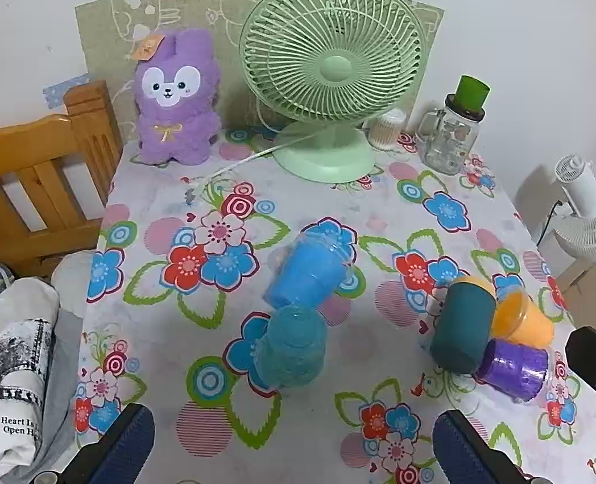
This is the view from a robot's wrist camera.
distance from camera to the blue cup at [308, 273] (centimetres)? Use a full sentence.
From the lens, the blue cup at [308, 273] is about 36.3 cm away.
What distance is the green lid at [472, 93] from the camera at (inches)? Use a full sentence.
Seen from the camera, the green lid at [472, 93] lies at a depth of 19.4 in.
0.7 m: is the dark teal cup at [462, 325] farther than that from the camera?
no
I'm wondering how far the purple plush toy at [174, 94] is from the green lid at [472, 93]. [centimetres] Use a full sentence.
The green lid at [472, 93] and the purple plush toy at [174, 94] sit about 46.3 cm from each other.
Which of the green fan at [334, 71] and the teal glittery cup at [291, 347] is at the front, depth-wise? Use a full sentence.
Between the green fan at [334, 71] and the teal glittery cup at [291, 347], the one more in the foreground is the teal glittery cup.
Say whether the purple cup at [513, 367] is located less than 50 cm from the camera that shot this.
yes
